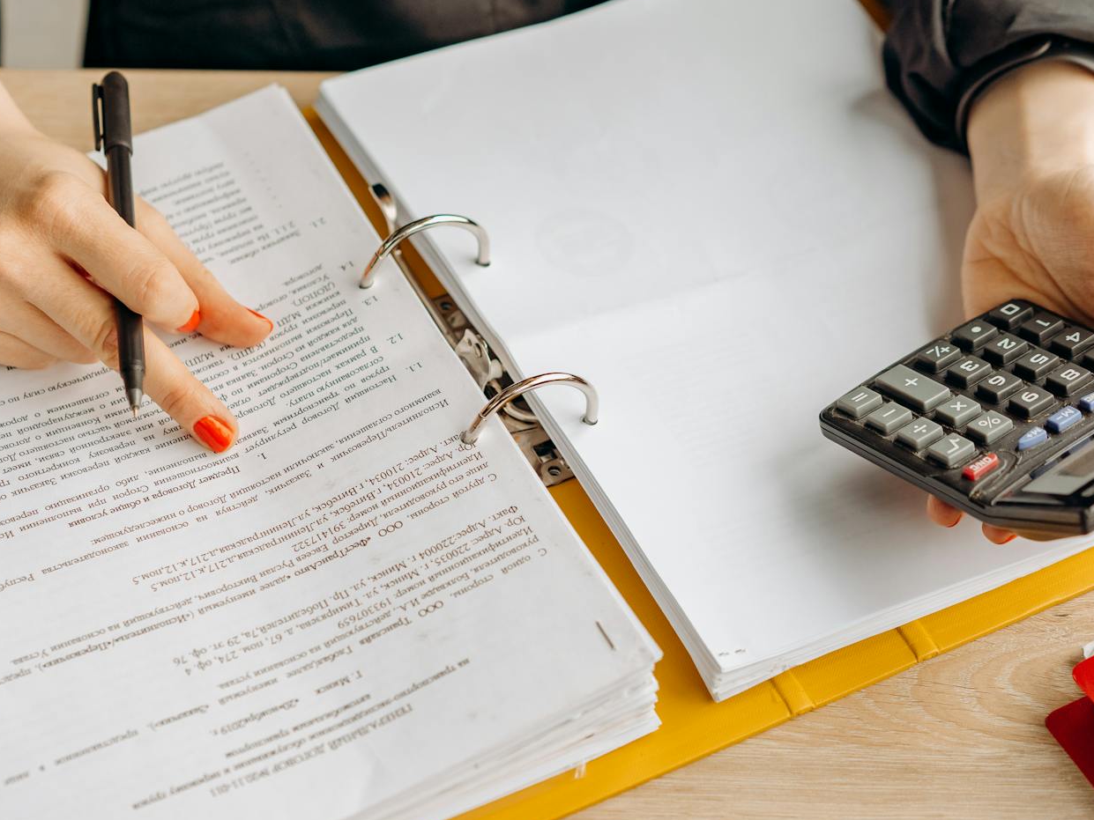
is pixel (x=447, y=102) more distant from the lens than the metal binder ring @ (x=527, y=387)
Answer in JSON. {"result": true}
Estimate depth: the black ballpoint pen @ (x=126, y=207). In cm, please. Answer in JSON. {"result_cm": 57.5}
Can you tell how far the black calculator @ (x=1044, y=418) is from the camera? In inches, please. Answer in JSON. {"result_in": 20.7}
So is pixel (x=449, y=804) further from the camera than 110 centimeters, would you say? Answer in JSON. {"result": false}
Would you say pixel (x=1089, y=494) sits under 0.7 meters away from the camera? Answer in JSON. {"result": true}
